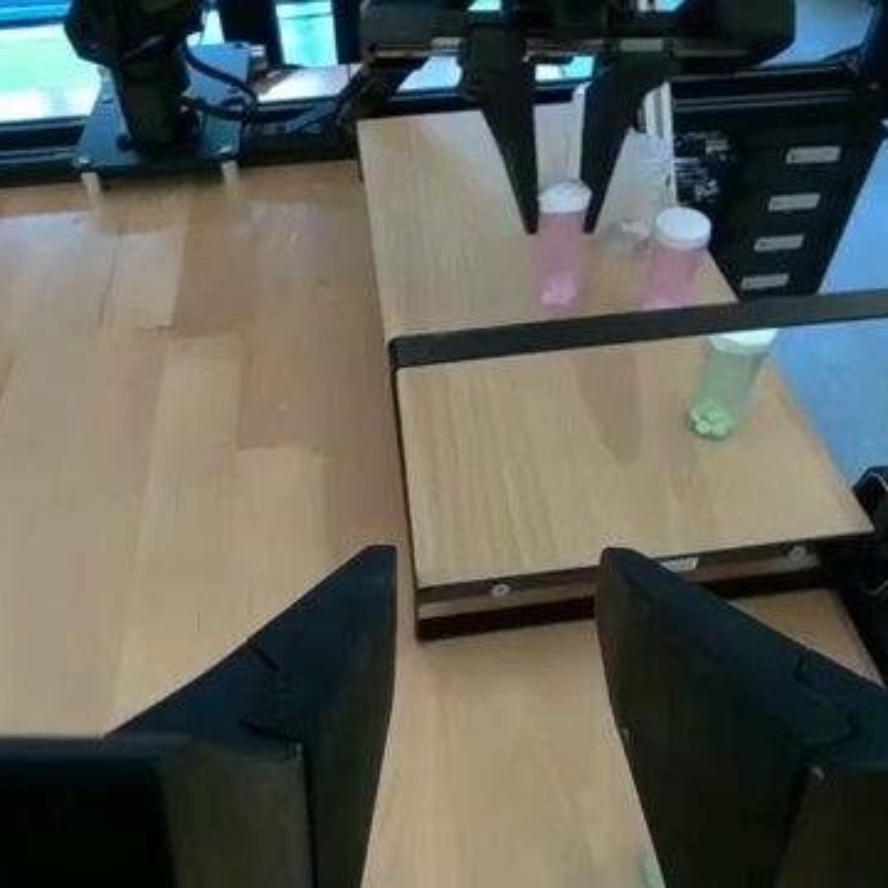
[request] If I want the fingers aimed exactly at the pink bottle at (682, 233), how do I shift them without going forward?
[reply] 11.1 centimetres right / 2.3 centimetres up
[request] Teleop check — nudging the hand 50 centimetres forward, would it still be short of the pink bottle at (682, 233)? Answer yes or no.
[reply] no
